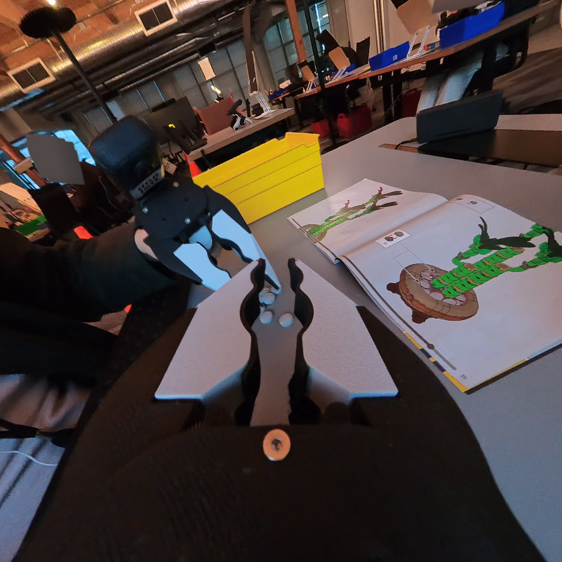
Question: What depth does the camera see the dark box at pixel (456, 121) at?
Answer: 45.1 cm

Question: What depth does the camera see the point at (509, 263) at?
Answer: 21.4 cm

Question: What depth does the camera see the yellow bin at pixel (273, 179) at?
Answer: 46.8 cm

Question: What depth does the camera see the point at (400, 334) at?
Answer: 20.2 cm

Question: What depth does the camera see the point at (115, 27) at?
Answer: 440.7 cm

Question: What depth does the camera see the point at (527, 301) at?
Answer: 18.5 cm

